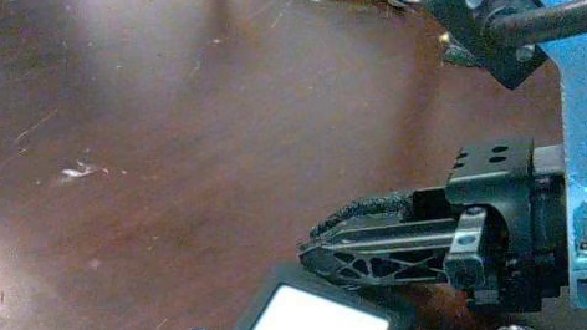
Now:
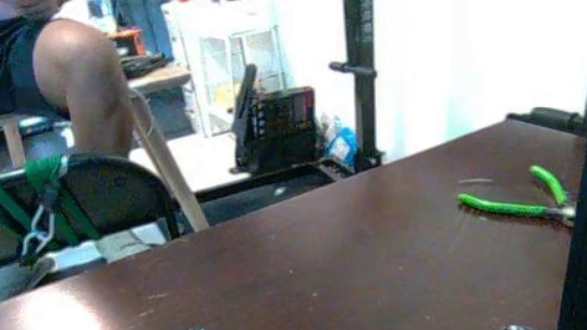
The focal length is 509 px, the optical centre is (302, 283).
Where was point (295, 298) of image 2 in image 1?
[95, 69]
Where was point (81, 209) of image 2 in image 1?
out of view
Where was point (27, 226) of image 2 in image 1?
out of view
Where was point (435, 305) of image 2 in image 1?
[251, 76]
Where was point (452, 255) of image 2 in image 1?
[272, 30]
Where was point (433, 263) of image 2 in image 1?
[252, 37]
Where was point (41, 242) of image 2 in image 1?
out of view
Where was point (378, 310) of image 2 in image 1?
[189, 81]
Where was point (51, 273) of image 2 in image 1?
out of view
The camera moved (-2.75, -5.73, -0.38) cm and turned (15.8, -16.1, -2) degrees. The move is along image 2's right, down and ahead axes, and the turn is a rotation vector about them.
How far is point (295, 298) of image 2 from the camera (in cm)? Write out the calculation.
In image 1: (95, 69)
Lens distortion: small
Corrected for the turn = (95, 69) rotated by (-15.8, 16.1, 2) degrees = (262, 226)
Disparity in y = 226 - 298 = -72 px
Pixels from centre = 226 - 283 = -57 px
Depth = (focal length × move down - pixels from centre × move ahead) / disparity = (509 × (-5.73) - (-57) × (-0.38)) / (-72) = (-2916.57 - 21.66) / (-72) = -2938.23 / (-72) = 40.8 cm
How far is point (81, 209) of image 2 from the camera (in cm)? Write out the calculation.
In image 1: out of view, so can't triangulate
Depth by eye ≈ 75.7 cm
